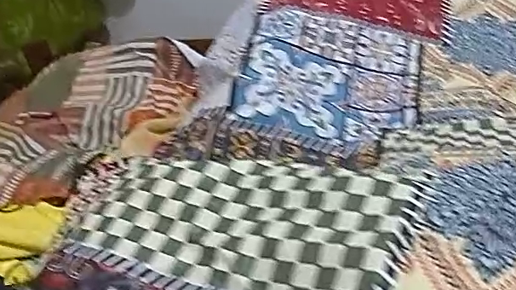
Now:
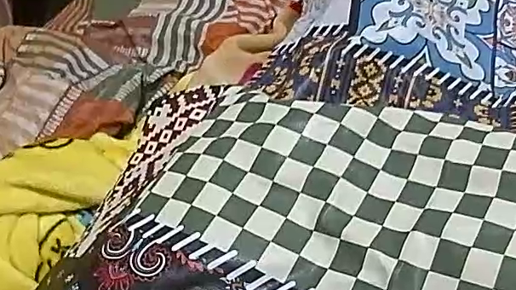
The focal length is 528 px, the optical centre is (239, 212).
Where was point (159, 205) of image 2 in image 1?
[85, 235]
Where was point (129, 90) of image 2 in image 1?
[64, 171]
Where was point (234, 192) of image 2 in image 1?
[134, 223]
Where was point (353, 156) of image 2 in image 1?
[211, 193]
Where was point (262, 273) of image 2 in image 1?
[153, 271]
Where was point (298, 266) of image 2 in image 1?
[175, 264]
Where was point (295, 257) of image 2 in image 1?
[173, 259]
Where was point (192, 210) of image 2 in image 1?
[108, 236]
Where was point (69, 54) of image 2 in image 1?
[12, 141]
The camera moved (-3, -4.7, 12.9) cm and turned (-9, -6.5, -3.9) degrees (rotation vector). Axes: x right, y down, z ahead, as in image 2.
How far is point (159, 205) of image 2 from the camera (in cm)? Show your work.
Same point in image 1: (85, 235)
Lens distortion: too large to triangulate
Depth ≈ 26.8 cm
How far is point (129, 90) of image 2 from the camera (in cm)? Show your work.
Same point in image 1: (64, 171)
Lens distortion: too large to triangulate
Depth ≈ 69.6 cm
